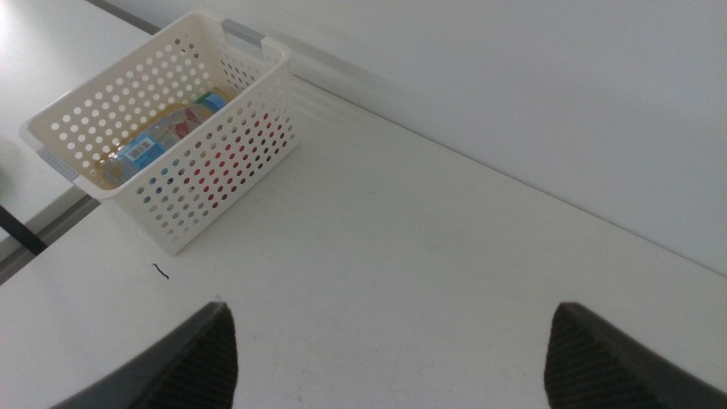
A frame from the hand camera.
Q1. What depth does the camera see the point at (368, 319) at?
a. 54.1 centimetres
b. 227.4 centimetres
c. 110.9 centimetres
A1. a

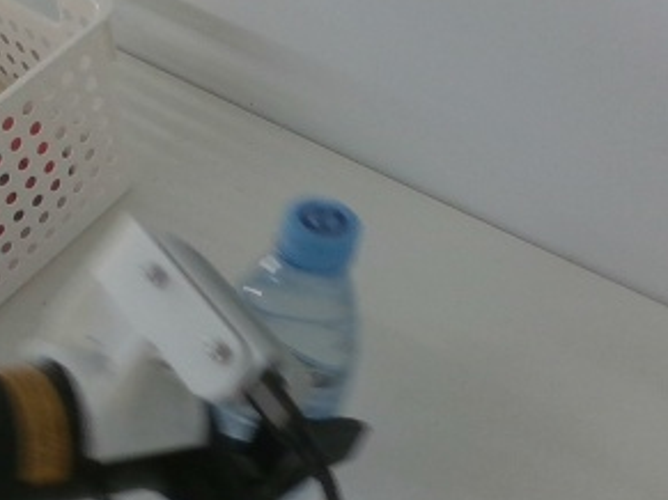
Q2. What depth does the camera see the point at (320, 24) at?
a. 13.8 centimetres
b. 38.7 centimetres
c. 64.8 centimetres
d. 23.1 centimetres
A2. c

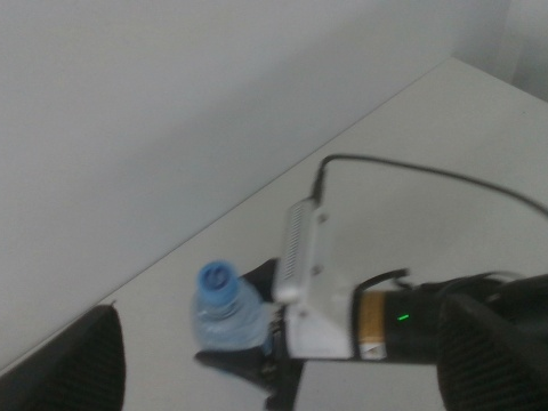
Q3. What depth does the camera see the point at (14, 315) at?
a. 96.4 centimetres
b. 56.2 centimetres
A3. b

